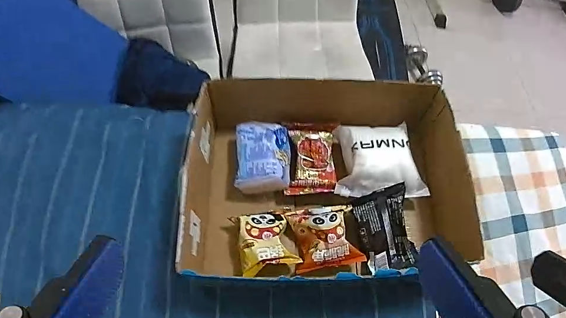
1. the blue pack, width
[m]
0.071 m
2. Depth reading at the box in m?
0.455 m
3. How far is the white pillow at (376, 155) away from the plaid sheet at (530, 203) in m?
0.302 m
